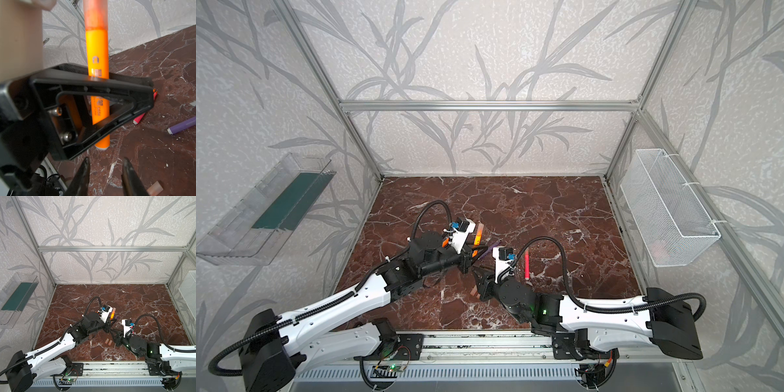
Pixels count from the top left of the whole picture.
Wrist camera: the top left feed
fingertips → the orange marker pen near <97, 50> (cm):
8.3
